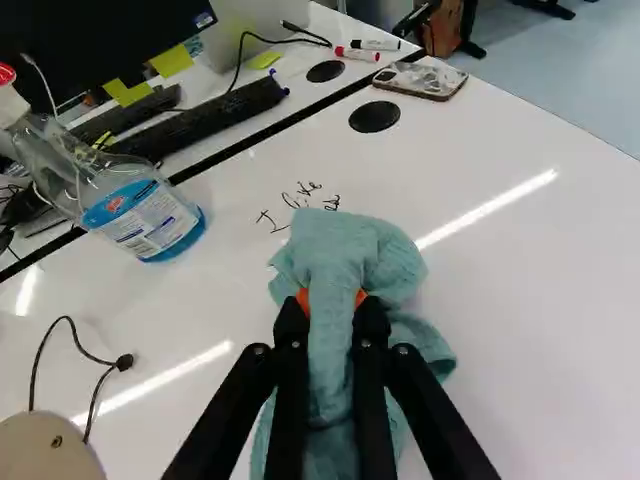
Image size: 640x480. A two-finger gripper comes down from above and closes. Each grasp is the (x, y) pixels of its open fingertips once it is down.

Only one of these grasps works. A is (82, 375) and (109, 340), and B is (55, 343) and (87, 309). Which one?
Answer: A

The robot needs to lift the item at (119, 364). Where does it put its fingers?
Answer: [[81, 363], [97, 341]]

